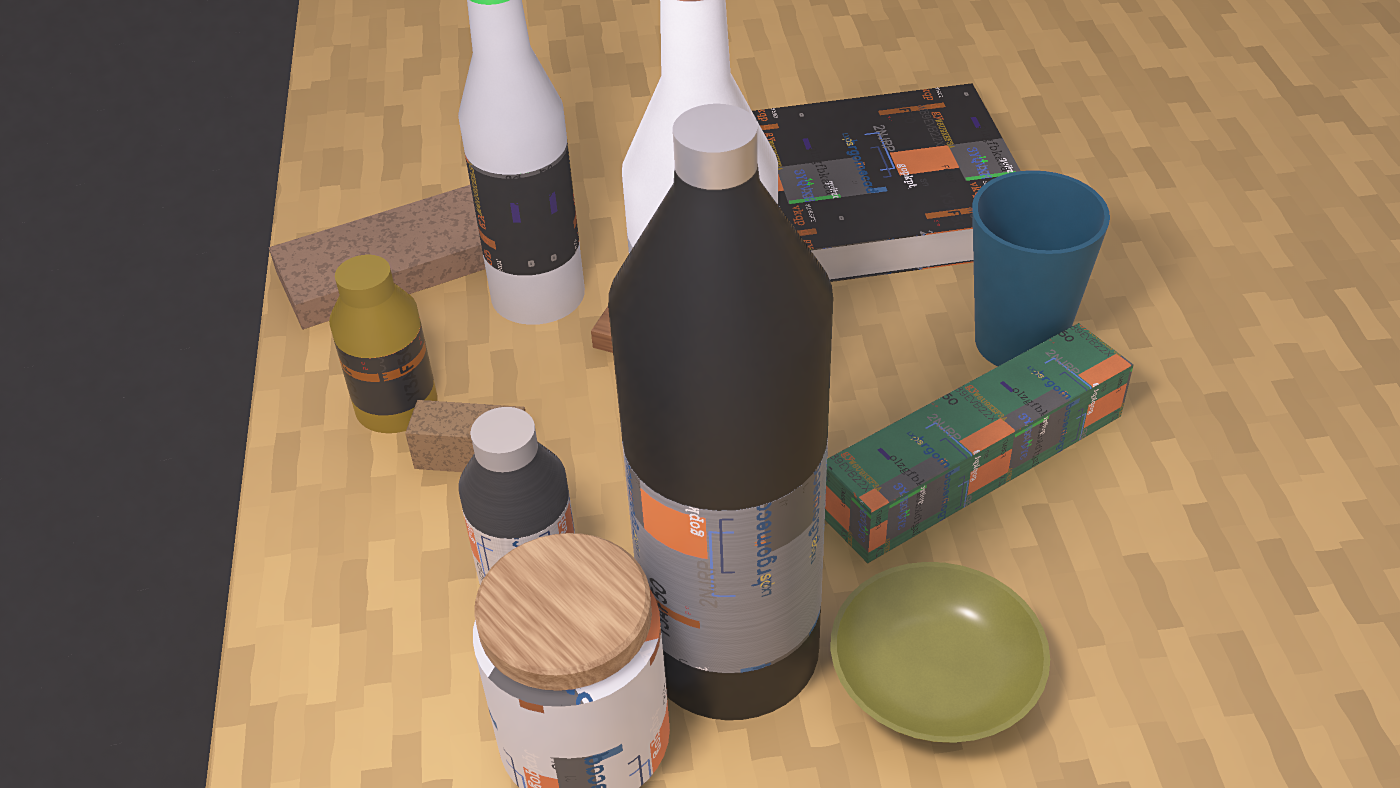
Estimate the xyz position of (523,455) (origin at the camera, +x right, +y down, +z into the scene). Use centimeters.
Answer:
(-8.2, 2.9, 67.6)

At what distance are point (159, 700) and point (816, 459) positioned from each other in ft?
3.682

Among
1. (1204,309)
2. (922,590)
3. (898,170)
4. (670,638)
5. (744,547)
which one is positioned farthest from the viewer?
(898,170)

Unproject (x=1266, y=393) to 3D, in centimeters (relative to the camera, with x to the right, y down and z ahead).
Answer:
(32.9, 0.0, 84.5)

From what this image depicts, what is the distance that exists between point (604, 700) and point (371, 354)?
0.924 feet

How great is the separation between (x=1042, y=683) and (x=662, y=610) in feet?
0.603

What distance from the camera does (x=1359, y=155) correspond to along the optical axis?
1004 millimetres

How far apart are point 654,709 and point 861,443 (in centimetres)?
19.7

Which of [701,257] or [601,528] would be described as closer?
[701,257]

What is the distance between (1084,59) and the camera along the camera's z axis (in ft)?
3.612

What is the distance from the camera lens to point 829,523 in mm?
785

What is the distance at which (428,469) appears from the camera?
824mm

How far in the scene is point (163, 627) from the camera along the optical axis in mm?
1569

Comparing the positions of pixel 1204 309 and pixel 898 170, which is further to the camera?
pixel 898 170

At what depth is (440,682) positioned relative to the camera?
2.373ft

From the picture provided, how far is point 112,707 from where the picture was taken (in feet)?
4.917

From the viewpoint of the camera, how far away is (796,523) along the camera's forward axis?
0.616m
